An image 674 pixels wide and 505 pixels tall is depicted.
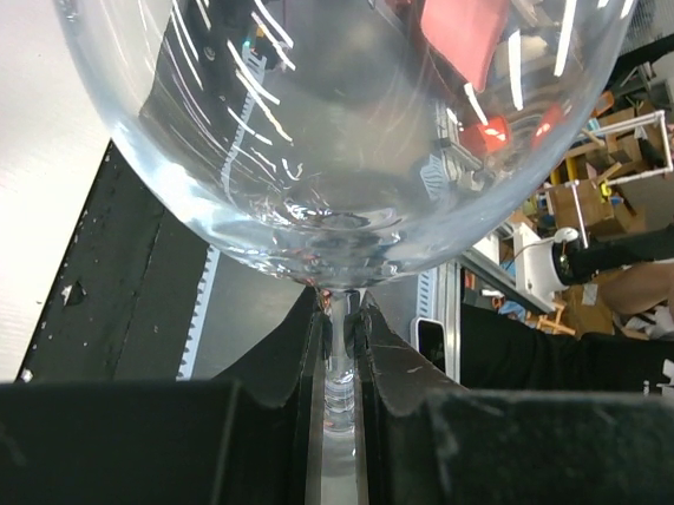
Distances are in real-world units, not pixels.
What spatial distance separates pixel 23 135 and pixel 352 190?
361 millimetres

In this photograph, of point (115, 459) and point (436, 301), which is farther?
point (436, 301)

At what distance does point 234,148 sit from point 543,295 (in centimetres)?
95.2

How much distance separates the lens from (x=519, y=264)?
0.932 metres

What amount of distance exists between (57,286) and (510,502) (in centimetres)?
38.9

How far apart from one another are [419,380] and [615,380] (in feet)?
3.397

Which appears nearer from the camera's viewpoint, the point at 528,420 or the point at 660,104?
the point at 528,420

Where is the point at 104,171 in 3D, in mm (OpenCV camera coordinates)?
(-199, -69, 391)

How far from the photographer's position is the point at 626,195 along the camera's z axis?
11.827 ft

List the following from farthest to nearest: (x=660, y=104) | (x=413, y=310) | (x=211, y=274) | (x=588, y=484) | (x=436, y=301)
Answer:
(x=660, y=104)
(x=436, y=301)
(x=413, y=310)
(x=211, y=274)
(x=588, y=484)

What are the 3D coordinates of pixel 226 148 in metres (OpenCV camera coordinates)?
(-0.023, -0.022, 0.097)

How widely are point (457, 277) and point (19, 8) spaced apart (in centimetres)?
68.1

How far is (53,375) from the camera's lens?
0.333 metres

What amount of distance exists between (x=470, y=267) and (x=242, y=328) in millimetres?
487

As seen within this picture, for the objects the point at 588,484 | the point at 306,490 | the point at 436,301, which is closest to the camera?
the point at 588,484

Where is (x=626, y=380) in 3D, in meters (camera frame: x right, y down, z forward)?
(0.574, 0.254, 0.914)

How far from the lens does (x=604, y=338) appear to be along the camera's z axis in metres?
1.031

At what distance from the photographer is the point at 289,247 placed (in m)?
0.098

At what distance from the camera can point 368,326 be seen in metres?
0.109

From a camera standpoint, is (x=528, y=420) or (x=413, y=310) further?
(x=413, y=310)

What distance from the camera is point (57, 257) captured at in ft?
1.155

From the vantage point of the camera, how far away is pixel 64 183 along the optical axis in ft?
1.201

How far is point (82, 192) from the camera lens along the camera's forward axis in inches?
14.75
